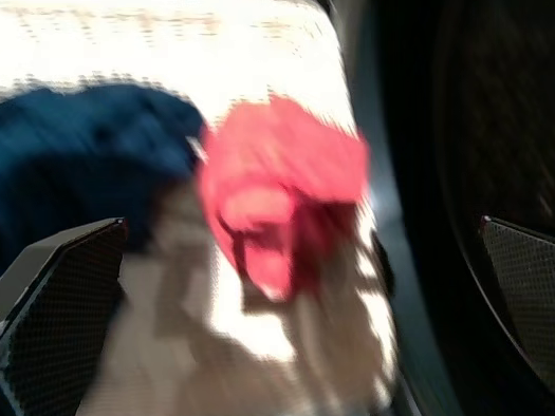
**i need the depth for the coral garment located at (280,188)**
Its depth is about 247 mm.

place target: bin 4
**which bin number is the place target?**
Bin 4

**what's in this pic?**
A blurry wrist-camera view of crumpled red and blue cloths on a pale surface, between two gripper fingers.

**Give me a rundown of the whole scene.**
A crumpled coral-red cloth and a dark blue cloth lie on a pale, textured surface, with strong light and shadows across them. There's a large dark, curved object along the right side. Gripper fingers show at the left and right edges, and the image is blurry.

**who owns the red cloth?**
Can't tell who owns it from the photo.

